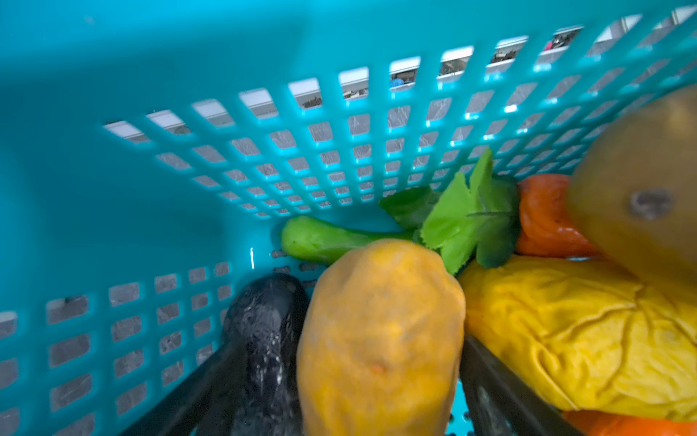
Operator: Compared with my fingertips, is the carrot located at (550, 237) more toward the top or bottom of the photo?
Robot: top
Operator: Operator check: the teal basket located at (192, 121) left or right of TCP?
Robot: left
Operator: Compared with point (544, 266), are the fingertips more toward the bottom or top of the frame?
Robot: bottom
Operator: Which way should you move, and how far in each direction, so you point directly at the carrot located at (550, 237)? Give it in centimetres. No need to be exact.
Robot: 8 to the right; 4 up
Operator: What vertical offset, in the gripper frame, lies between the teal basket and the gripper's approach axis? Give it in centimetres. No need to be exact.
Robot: 8 up
